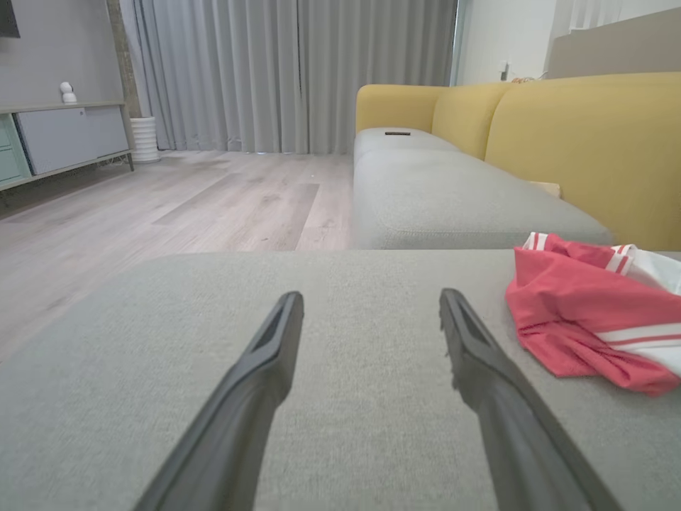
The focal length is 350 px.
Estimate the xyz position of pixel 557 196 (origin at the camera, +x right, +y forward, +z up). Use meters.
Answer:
(0.664, 1.012, 0.183)

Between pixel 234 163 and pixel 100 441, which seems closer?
pixel 100 441

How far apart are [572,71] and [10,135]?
2722mm

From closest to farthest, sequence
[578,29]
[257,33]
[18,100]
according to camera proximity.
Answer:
[578,29] < [18,100] < [257,33]

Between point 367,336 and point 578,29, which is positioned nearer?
point 367,336

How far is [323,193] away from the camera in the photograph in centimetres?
231.9

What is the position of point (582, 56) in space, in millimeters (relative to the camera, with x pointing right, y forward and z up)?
(1040, 1412, 864)

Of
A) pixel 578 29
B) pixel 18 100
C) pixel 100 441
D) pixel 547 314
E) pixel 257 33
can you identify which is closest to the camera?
pixel 100 441

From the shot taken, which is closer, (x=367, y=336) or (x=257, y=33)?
(x=367, y=336)

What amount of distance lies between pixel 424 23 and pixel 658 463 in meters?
4.009

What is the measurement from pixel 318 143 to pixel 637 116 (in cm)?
337.3

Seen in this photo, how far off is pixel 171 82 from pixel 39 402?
4.129 metres

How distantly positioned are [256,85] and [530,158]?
3174 millimetres

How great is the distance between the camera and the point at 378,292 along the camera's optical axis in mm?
388

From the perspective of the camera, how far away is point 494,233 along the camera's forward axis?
707 millimetres

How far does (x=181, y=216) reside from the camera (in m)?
1.840

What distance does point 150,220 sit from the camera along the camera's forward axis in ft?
5.897

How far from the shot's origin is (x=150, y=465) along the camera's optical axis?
0.716 ft

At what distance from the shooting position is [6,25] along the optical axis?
2050 millimetres

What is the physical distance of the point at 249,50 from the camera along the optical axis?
11.502ft

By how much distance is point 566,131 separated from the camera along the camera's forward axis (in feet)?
3.301

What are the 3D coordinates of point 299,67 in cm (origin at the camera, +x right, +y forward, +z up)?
(-40.7, 355.2, 187.9)

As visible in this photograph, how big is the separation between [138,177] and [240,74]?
1608mm
